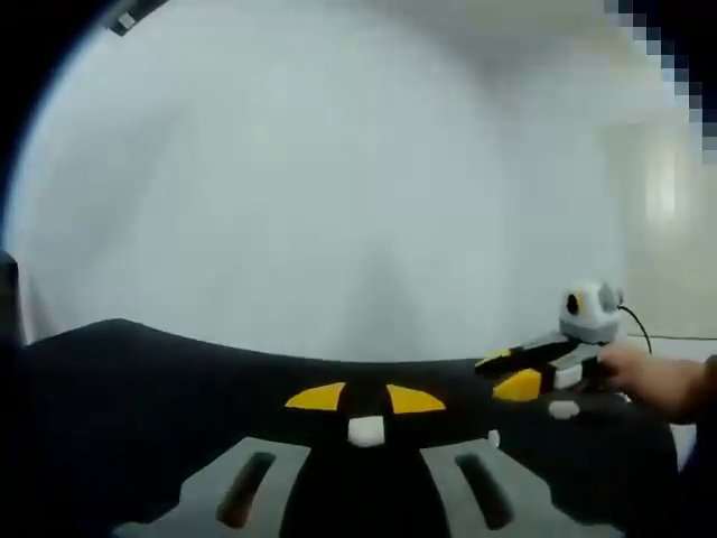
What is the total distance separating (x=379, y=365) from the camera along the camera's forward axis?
1.788 ft

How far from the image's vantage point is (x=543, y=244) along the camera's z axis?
26.31 inches

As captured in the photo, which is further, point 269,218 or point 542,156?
point 542,156

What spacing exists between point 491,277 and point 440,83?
0.784m

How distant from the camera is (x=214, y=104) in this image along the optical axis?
1.247ft

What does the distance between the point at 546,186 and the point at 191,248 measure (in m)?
1.113

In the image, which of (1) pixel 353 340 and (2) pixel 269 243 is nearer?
(2) pixel 269 243

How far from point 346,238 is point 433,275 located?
26.6 cm

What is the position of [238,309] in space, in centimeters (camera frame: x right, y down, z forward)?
(-27.3, 7.3, 44.9)

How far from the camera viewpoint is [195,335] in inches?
16.22

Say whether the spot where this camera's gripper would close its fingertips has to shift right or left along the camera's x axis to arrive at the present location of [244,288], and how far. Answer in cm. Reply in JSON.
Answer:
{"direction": "left", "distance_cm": 25.5}

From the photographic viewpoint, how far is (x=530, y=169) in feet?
2.353

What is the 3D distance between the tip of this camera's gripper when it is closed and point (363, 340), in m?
0.462

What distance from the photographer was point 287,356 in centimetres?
48.1

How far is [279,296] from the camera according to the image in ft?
1.613

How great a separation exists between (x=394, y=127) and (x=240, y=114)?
0.433m

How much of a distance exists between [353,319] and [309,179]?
0.347 meters

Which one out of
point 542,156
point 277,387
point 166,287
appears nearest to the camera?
point 277,387

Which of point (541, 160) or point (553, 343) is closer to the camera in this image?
point (553, 343)

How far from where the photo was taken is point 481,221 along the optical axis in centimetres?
72.2

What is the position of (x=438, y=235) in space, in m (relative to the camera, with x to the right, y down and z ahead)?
(0.206, -0.113, 0.653)

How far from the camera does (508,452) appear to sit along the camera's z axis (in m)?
0.180

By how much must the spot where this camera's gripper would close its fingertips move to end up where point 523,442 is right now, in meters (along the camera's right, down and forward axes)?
(0.202, 0.161, 0.071)

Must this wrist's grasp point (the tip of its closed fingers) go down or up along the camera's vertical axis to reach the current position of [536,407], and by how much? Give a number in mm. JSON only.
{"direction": "down", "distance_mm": 188}

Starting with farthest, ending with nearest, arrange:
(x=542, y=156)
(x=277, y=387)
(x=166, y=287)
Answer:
(x=542, y=156) → (x=166, y=287) → (x=277, y=387)

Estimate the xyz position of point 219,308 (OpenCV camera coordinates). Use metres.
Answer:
(-0.313, 0.070, 0.431)

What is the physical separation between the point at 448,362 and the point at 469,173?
0.622 metres
